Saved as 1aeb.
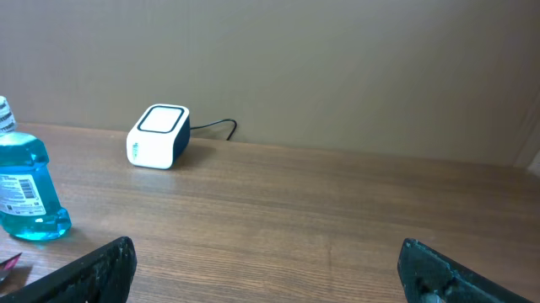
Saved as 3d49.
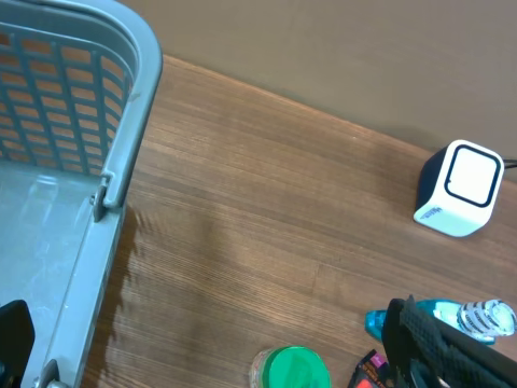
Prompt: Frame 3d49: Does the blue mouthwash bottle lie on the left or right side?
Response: right

